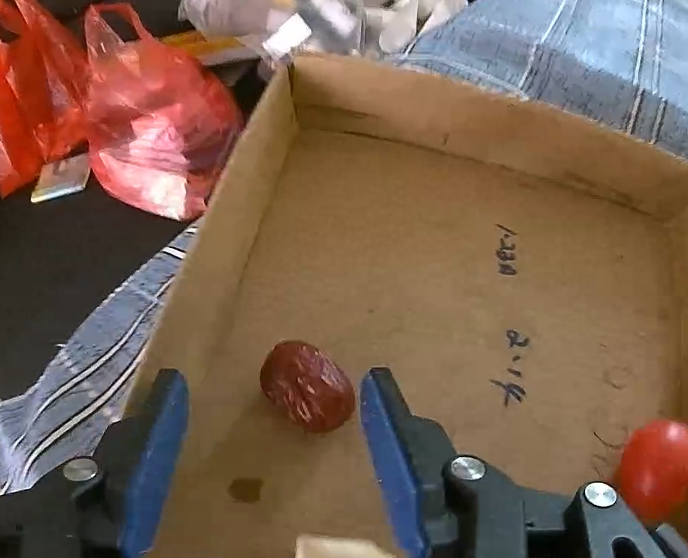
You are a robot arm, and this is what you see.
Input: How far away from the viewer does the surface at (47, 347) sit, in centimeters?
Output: 53.3 centimeters
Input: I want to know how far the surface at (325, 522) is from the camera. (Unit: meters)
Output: 0.132 meters
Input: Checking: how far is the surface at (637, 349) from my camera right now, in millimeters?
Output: 163 millimeters
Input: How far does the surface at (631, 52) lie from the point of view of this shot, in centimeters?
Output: 25.6 centimeters
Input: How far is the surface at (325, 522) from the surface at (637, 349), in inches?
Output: 5.4 inches
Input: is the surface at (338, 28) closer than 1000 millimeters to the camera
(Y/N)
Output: Y
